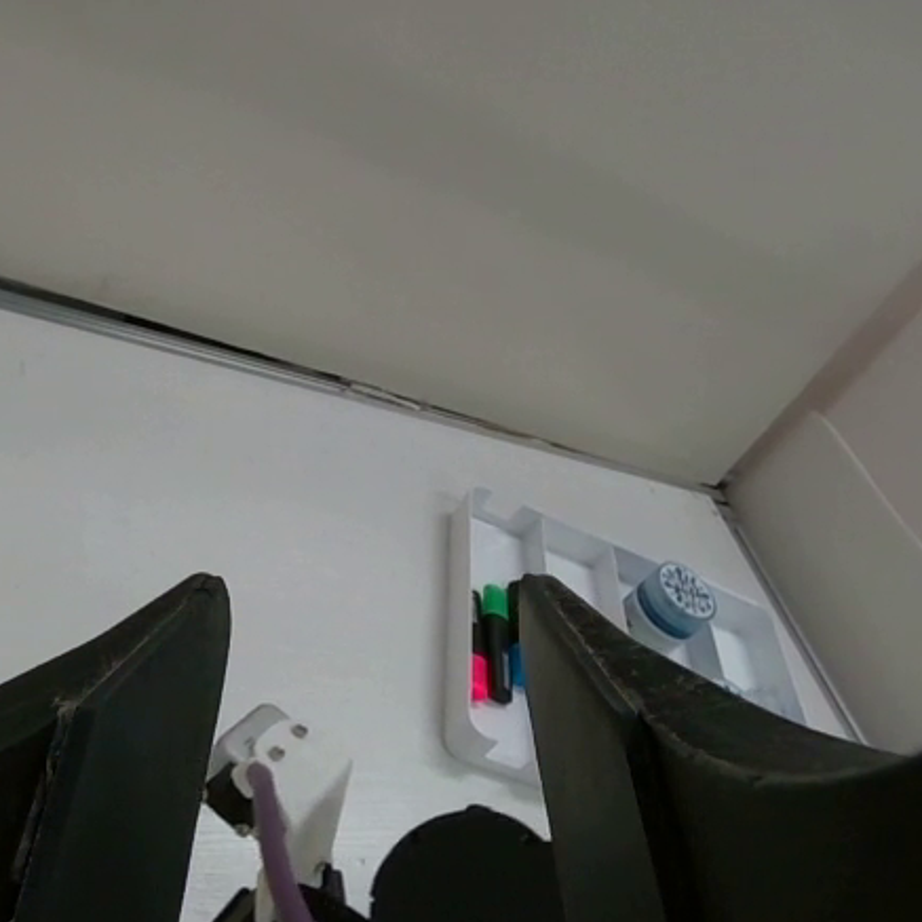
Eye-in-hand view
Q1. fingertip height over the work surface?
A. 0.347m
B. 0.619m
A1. A.

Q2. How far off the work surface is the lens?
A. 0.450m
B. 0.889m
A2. A.

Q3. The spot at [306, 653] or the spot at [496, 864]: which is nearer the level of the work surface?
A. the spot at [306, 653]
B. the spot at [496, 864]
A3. A.

